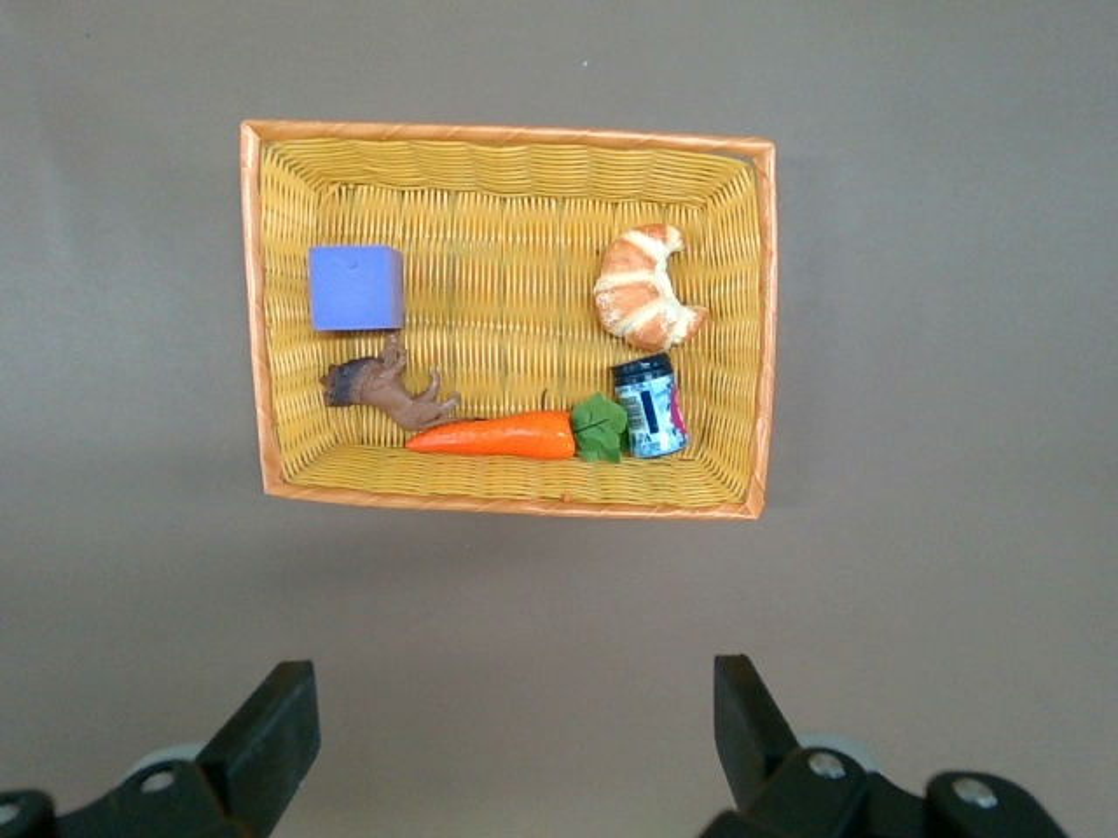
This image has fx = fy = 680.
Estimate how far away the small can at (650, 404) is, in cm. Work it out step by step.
True size ≈ 7.6 cm
Edge pixels: (639, 361), (663, 453)
Apparent size = √((663 - 639)² + (453 - 361)²) = 95 px
Depth = focal length × true size / apparent size = 680 × 7.6 / 95 = 54.4 cm
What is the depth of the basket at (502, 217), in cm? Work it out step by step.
True size ≈ 39.5 cm
Edge pixels: (248, 311), (775, 329)
Apparent size = √((775 - 248)² + (329 - 311)²) = 527 px
Depth = focal length × true size / apparent size = 680 × 39.5 / 527 = 51.0 cm
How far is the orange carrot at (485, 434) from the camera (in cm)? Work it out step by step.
True size ≈ 12.7 cm
Edge pixels: (420, 434), (572, 434)
Apparent size = 572 - 420 = 152 px
Depth = focal length × true size / apparent size = 680 × 12.7 / 152 = 56.8 cm
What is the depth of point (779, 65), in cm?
54.3
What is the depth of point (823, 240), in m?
0.559
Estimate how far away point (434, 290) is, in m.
0.561
